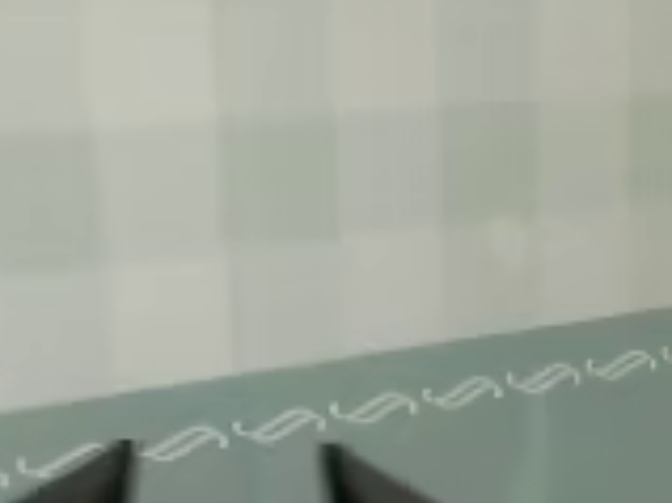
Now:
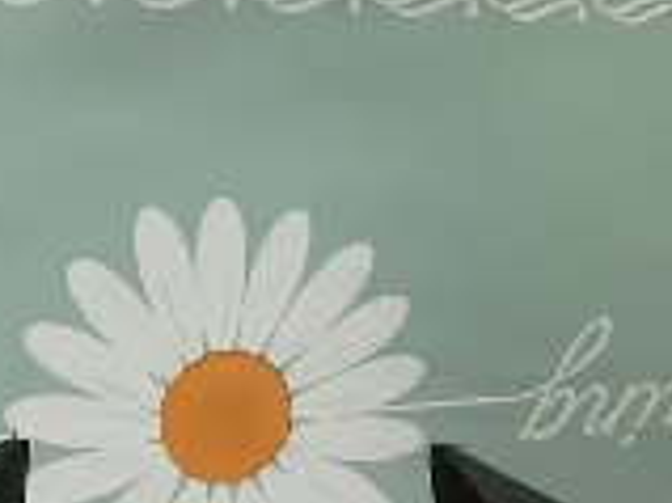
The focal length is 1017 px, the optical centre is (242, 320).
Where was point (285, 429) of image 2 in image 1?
out of view
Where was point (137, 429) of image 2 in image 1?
out of view
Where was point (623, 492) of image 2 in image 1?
out of view
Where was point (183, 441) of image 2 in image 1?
out of view
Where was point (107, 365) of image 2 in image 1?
out of view
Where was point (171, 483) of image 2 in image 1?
out of view
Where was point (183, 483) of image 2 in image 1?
out of view
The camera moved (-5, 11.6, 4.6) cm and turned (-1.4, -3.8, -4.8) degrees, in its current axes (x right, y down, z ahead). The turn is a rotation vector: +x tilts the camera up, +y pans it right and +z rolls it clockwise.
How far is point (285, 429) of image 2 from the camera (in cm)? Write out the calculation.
In image 1: out of view, so can't triangulate
Depth by eye ~ 28.6 cm
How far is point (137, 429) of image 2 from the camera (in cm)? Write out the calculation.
In image 1: out of view, so can't triangulate
Depth by eye ~ 27.3 cm
